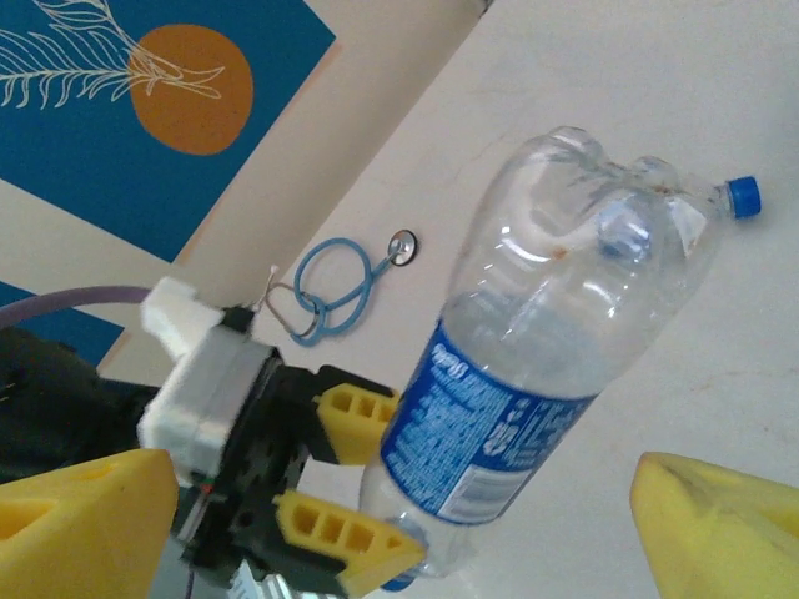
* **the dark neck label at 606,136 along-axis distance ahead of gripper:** no dark neck label visible
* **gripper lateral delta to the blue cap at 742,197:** right 0.25 meters
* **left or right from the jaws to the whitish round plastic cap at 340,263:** no whitish round plastic cap in this image
